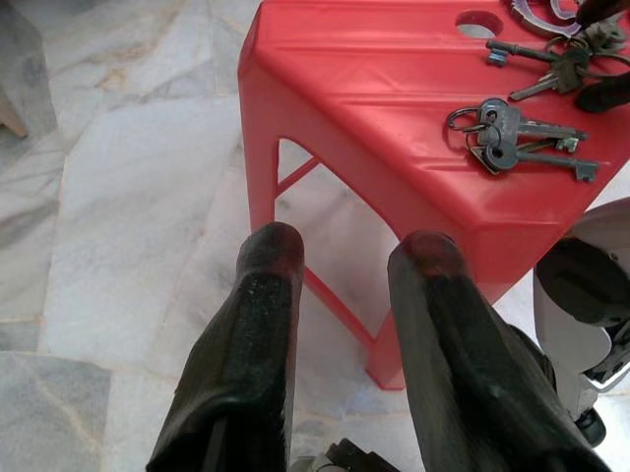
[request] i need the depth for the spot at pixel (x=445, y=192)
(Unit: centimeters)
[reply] 22.4 centimeters.
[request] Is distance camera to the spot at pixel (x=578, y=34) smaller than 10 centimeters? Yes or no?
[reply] No.
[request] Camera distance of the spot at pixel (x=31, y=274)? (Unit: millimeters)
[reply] The camera is 678 millimeters from the spot at pixel (x=31, y=274).
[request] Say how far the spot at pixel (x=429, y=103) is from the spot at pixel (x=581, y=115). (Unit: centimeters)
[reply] Just about 9.2 centimeters.
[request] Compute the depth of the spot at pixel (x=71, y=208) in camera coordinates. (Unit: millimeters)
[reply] Somewhere near 734 millimeters.
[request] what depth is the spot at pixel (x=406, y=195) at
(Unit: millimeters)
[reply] Close to 242 millimeters.
